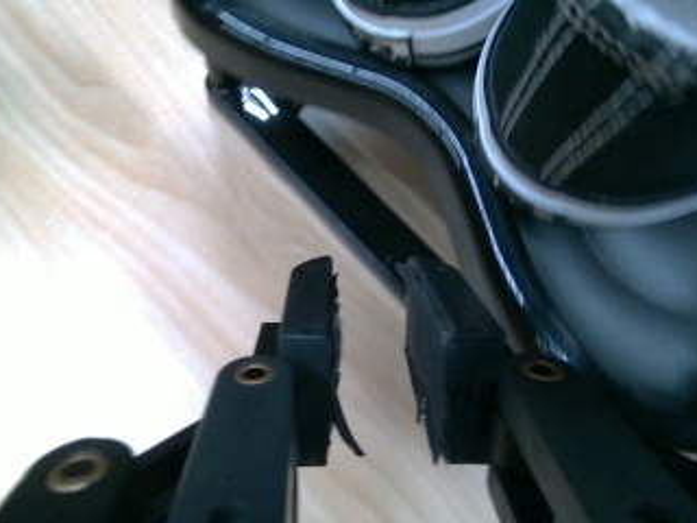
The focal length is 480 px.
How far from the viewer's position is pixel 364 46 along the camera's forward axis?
15.3cm

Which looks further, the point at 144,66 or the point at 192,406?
the point at 144,66

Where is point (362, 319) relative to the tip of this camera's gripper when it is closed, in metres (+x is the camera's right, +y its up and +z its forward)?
(0.002, -0.023, 0.129)

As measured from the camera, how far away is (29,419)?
214 millimetres

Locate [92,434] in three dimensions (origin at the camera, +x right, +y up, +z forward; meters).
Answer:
(-0.119, -0.080, 0.214)

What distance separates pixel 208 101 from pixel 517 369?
255 millimetres

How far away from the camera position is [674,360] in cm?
13.0

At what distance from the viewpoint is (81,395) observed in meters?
0.219

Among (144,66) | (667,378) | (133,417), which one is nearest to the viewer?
(667,378)

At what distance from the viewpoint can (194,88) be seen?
0.909ft

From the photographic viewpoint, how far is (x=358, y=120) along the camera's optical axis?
16.3cm

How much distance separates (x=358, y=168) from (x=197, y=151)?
0.091 m

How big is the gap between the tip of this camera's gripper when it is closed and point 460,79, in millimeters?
80

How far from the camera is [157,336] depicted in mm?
231

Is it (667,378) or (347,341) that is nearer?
(667,378)

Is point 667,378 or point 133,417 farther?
point 133,417

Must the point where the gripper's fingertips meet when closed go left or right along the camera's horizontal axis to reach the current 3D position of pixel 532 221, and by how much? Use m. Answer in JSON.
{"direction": "right", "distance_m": 0.048}

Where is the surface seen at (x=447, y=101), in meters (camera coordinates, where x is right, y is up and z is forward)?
(0.030, 0.049, 0.146)

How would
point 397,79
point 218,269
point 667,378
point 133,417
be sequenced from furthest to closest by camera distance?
point 218,269
point 133,417
point 397,79
point 667,378

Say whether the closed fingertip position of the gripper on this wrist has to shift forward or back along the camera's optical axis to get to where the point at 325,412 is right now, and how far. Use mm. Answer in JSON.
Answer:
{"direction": "back", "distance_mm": 36}

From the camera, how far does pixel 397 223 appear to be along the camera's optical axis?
0.246 metres

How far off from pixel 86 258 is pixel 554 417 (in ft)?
0.796

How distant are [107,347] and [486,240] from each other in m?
0.187

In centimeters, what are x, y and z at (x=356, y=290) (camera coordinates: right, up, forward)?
(0.4, -1.5, 24.6)

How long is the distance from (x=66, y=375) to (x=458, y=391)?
213 millimetres

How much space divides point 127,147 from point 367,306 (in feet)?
0.528

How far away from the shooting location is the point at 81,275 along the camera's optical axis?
0.778 ft
